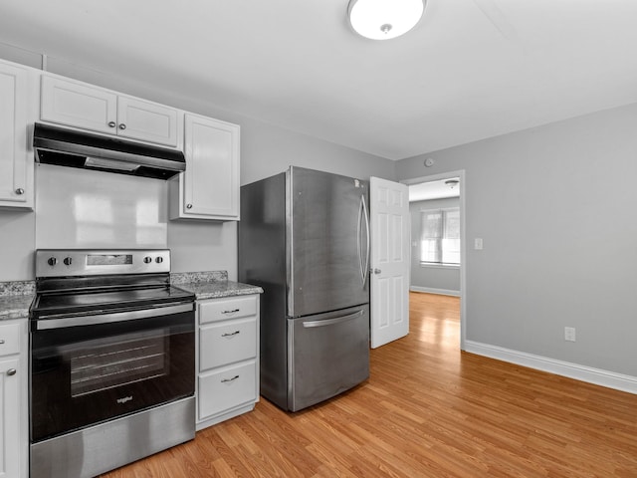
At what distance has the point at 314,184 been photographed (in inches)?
92.1

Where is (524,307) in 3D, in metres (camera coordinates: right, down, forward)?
(2.16, 0.72, 3.26)

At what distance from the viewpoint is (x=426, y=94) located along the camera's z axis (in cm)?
255

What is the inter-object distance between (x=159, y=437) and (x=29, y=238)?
148 cm

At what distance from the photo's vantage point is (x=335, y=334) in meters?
2.47

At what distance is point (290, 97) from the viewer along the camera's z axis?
2.60m

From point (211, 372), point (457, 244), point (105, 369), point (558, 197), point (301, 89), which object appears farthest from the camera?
point (457, 244)

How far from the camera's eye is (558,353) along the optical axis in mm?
3029

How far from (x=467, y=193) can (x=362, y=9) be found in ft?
8.96

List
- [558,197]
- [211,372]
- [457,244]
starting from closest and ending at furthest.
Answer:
[211,372] → [558,197] → [457,244]

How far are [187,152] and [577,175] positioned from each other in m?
3.49

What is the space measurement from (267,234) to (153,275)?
0.89 metres

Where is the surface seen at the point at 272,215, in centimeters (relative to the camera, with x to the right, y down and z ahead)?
(-36, -18, 239)

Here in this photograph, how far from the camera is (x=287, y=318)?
2264 millimetres

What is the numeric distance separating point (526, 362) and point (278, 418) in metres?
2.64

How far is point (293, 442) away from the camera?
6.37 feet

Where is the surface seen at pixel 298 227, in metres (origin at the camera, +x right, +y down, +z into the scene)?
(-0.15, -0.08, 2.25)

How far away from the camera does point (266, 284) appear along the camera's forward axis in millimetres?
2463

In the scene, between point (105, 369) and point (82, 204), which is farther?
point (82, 204)

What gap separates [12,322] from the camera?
1454mm

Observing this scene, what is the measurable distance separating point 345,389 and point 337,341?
42 centimetres

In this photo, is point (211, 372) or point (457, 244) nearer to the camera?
point (211, 372)
